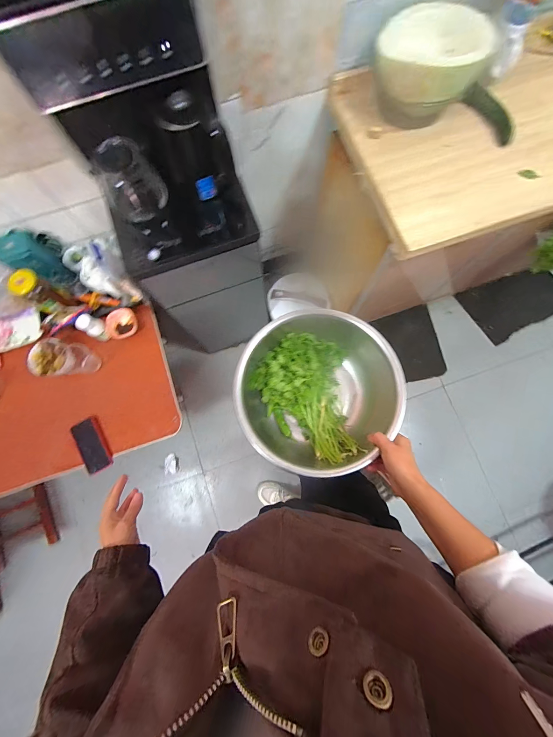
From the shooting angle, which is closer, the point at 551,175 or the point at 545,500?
the point at 551,175

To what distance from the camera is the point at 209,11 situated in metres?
0.507

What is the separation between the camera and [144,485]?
3.910 ft

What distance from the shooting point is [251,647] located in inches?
5.92

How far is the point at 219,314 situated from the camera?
46.67 inches

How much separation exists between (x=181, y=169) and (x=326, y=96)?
44.8 cm

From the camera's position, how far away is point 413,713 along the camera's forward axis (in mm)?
104

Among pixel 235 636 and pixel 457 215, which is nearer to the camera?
pixel 235 636

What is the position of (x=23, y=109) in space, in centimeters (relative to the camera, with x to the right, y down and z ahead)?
(-53.6, -54.8, 58.1)

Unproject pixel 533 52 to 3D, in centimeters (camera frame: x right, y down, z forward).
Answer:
(65.8, -81.2, 70.5)

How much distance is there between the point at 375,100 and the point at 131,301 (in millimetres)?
845

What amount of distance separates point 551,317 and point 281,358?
1.524 metres

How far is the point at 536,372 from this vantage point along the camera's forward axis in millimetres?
1371

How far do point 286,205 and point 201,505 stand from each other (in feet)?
4.199

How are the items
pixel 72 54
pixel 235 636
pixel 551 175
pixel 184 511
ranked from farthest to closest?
pixel 184 511, pixel 551 175, pixel 72 54, pixel 235 636

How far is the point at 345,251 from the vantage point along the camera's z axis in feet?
2.992

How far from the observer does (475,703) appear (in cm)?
11.6

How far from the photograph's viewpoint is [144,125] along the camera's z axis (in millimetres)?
548

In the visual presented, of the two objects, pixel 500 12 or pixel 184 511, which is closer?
pixel 500 12

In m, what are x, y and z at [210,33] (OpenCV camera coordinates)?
(-0.128, -0.650, 0.534)

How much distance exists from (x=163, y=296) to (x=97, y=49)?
565mm

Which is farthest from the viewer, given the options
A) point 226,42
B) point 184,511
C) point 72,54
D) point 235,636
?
point 184,511

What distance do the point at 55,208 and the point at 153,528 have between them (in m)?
1.207
